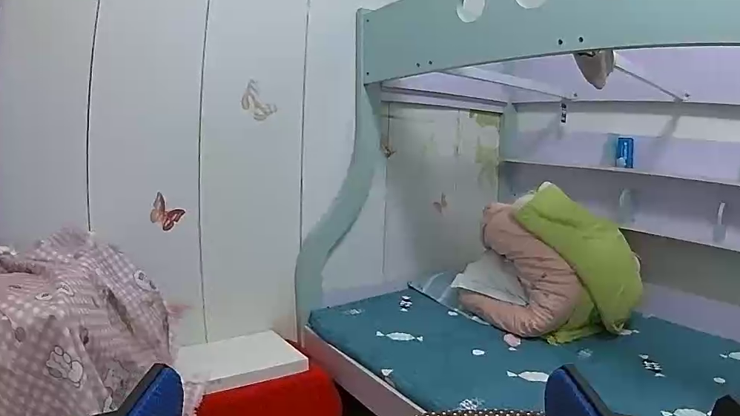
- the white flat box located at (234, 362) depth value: 144 cm
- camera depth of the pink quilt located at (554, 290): 149 cm
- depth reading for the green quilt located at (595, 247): 151 cm
